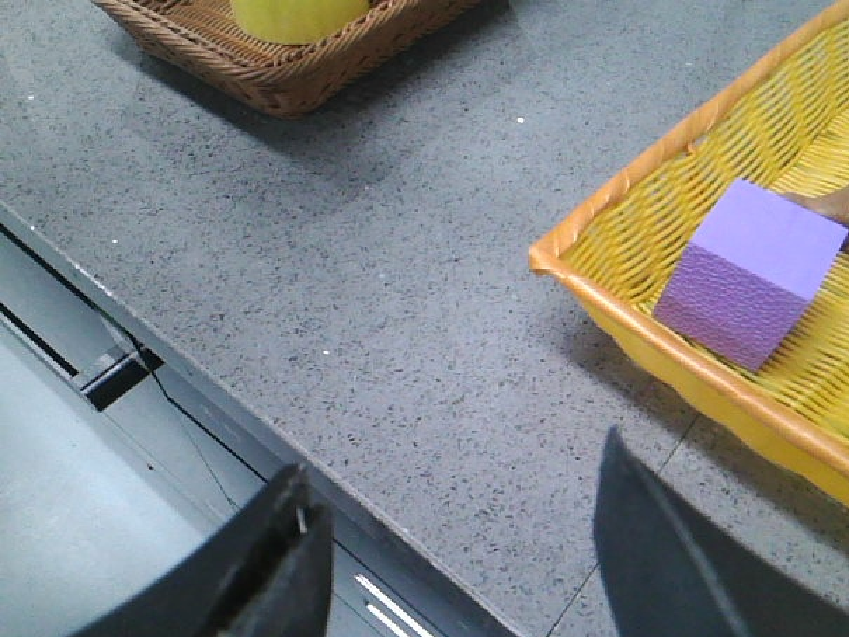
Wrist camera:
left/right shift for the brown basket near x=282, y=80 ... 108 mm to the left.
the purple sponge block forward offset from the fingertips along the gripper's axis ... 210 mm.
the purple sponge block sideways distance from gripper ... 137 mm to the right.
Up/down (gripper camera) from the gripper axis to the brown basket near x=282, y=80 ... Up.
